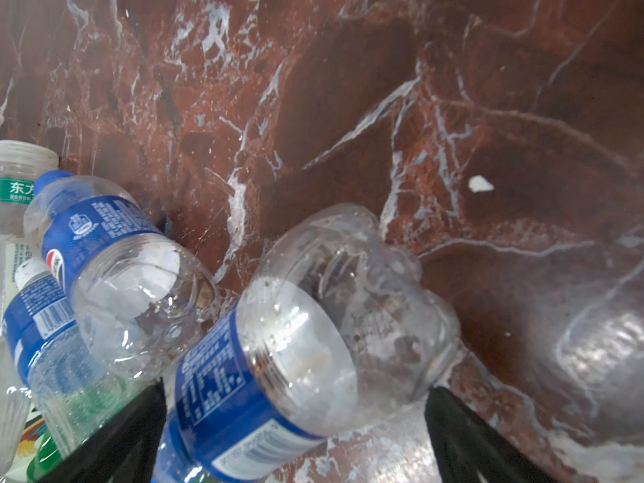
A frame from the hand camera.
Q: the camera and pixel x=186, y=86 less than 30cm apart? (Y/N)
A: Y.
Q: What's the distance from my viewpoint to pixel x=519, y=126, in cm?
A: 10.2
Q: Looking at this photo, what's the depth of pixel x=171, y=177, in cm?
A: 17.0
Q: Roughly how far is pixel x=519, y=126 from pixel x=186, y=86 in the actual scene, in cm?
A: 17.3
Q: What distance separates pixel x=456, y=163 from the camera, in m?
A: 0.110
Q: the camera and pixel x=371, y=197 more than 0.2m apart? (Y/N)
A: N.
